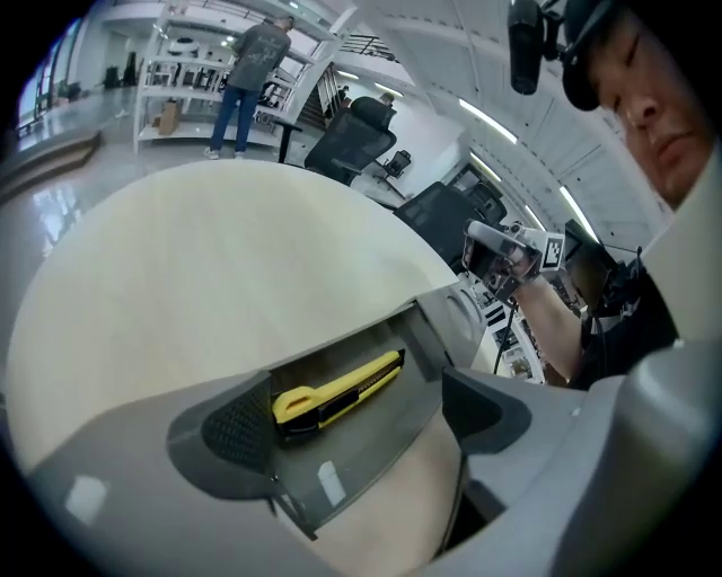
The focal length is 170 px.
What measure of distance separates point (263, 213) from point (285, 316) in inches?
6.48

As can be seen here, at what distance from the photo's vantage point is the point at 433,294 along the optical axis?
0.242 m

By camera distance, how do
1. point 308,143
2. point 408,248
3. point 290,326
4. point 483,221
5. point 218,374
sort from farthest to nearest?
point 308,143
point 483,221
point 408,248
point 290,326
point 218,374

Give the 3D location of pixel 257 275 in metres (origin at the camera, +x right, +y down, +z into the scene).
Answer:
(-0.102, -0.014, 0.156)

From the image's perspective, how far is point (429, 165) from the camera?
423.8 cm

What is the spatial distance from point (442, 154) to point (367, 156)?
4.939 meters

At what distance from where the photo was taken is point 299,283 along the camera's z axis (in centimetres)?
18.2

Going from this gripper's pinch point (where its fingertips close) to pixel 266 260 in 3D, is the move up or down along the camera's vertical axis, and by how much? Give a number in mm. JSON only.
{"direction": "up", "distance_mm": 84}

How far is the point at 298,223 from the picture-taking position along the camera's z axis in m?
0.247

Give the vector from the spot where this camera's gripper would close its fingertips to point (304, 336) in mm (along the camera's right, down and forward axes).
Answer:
(-58, -11, 37)

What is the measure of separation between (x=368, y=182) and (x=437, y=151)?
2267 millimetres

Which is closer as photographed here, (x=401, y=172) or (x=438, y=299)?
(x=438, y=299)

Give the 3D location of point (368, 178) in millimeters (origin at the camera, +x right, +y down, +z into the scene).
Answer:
(246, -3288, 4562)

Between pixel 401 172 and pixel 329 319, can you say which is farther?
pixel 401 172

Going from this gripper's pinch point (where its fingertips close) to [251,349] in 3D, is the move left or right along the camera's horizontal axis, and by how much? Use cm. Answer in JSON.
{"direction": "left", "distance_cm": 9.0}

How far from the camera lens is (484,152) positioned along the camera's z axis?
11.722 feet

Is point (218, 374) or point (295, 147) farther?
point (295, 147)

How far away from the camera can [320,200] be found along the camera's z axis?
0.342 meters

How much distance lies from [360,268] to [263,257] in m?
0.144

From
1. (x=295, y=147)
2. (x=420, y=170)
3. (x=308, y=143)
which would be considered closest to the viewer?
(x=295, y=147)

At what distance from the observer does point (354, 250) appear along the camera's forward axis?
11.46 inches

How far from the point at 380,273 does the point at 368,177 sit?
541.9cm

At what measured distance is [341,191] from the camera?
0.443 meters

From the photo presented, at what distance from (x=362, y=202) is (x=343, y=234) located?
24.4 cm

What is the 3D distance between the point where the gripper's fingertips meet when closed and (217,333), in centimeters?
11.6

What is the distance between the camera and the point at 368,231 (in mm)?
372

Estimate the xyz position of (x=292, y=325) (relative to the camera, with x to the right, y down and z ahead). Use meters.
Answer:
(-0.061, 0.033, 0.148)
